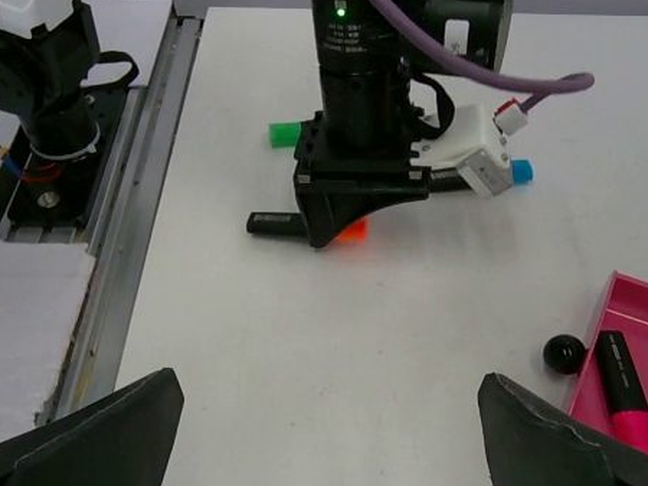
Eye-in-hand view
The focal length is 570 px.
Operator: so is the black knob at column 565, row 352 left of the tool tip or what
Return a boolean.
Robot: false
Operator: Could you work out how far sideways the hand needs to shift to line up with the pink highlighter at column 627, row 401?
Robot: right 20.0 cm
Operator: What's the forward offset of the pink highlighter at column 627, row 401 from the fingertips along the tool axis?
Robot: about 12.9 cm
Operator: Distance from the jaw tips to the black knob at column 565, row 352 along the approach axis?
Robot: about 16.4 cm
